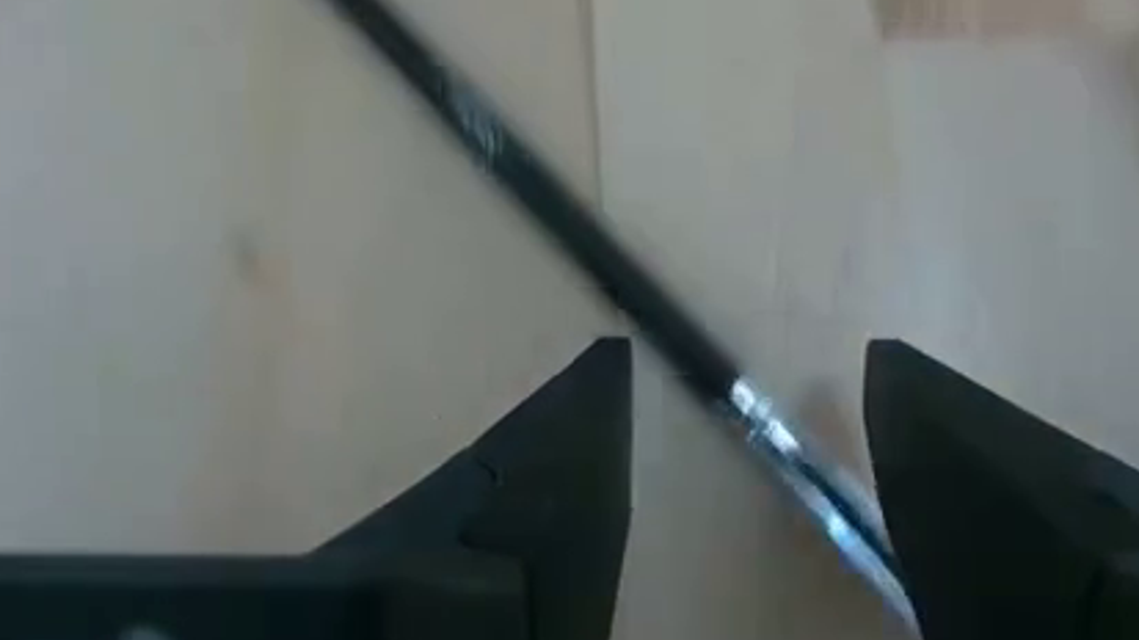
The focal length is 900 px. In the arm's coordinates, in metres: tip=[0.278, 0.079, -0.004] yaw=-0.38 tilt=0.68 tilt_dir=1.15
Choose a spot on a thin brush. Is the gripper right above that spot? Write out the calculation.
Thin brush: pixel (503, 166)
Spot straight below the gripper: (741, 378)
Error right in the image ≈ -0.033 m
Error up in the image ≈ 0.029 m
Image right, in the arm's axes = (cos(yaw), sin(yaw)) = (cos(-0.38), sin(-0.38)) = (0.929, -0.371)
Image up, in the arm's axes = (-sin(yaw), cos(yaw)) = (0.371, 0.929)
Move = error right × image right + error up × image up = -0.033 × (0.929, -0.371) + 0.029 × (0.371, 0.929) = (-0.020, 0.039) m
Goal = tip + move = (0.278, 0.079) + (-0.020, 0.039) = (0.258, 0.118) m
Distance to move = √((-0.020)² + 0.039²) = 0.044 m
Lined up (within 0.02 m)? 0.044 ≥ 0.02, so no
